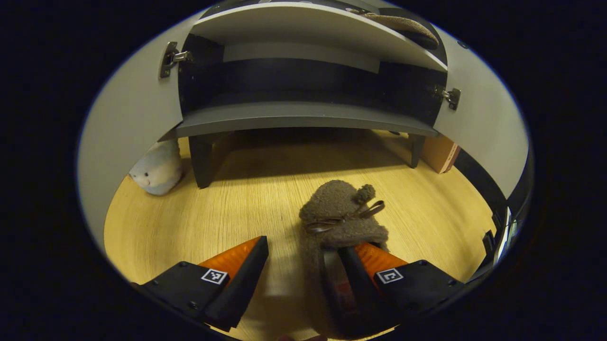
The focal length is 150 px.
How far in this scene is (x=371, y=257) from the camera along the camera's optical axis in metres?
0.095

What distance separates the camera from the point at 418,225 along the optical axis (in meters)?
0.187

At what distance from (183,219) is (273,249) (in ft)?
0.468

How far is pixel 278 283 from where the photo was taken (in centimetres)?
12.3

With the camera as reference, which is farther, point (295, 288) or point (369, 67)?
point (369, 67)

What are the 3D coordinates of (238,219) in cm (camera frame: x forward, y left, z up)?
(18.3, 8.4, -7.2)

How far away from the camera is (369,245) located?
116 millimetres

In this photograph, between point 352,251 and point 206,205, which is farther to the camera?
point 206,205

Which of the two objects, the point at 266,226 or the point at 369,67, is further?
the point at 369,67

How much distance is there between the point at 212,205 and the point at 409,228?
307 millimetres

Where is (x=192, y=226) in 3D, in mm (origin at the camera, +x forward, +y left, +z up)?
(159, 152, -85)

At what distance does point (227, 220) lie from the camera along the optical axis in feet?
0.587

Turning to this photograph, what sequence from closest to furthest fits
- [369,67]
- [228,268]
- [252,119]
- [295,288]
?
1. [228,268]
2. [295,288]
3. [252,119]
4. [369,67]

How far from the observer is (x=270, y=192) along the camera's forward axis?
0.228 meters

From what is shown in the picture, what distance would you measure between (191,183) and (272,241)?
0.183 m

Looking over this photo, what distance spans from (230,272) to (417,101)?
50.9 cm

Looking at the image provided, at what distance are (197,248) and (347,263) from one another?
0.579 ft

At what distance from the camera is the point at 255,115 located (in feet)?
0.549

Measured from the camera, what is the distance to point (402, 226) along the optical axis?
188 mm

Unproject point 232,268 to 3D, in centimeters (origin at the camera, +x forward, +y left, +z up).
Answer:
(8.3, 5.1, -8.0)

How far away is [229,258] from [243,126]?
0.530 feet

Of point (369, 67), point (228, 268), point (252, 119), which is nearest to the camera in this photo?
point (228, 268)

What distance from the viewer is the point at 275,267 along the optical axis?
139 millimetres
